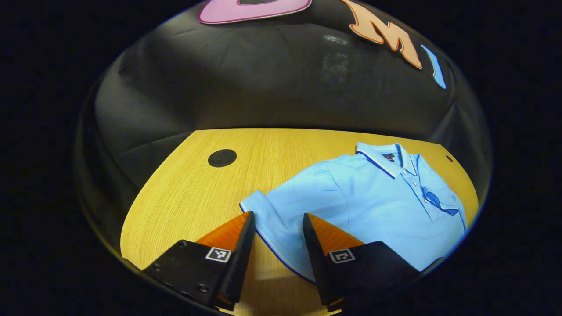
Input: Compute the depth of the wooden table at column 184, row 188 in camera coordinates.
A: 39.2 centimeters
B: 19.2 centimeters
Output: B
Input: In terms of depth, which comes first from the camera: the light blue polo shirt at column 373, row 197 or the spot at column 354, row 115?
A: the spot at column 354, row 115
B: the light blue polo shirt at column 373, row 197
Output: B
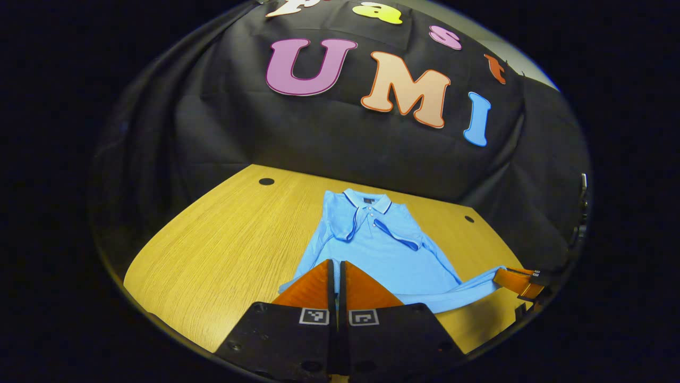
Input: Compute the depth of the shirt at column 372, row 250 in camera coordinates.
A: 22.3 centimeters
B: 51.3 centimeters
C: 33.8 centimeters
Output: C
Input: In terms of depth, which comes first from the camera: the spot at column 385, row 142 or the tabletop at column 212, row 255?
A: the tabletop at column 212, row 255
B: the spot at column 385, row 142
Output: A
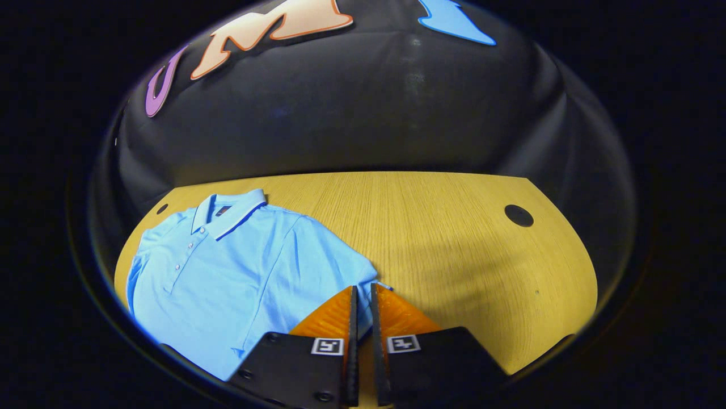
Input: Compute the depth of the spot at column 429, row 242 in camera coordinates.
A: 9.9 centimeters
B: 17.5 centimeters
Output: B
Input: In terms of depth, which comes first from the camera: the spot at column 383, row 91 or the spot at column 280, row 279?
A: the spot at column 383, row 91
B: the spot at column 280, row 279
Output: B
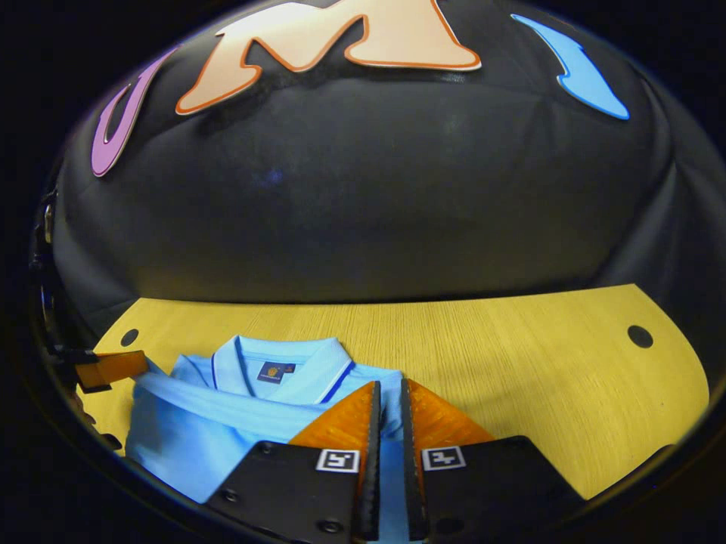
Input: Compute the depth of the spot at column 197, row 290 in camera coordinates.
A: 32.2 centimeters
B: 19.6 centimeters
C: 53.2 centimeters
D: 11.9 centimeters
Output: A
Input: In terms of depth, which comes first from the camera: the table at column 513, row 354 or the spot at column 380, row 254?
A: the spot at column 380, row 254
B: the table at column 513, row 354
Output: B
